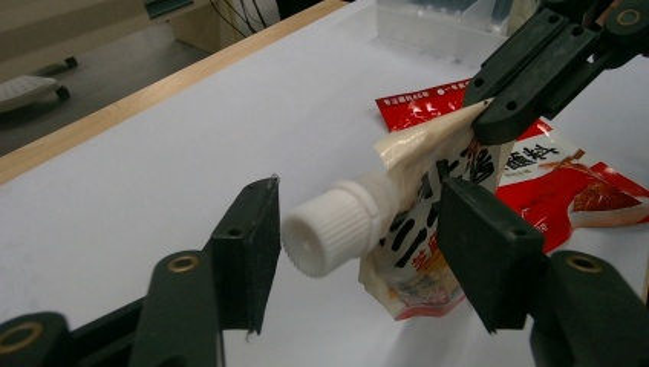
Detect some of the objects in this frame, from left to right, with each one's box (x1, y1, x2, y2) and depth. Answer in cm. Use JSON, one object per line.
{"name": "red food packet", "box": [377, 80, 649, 252], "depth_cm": 27.3}
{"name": "clear plastic container", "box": [377, 0, 537, 66], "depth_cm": 42.6}

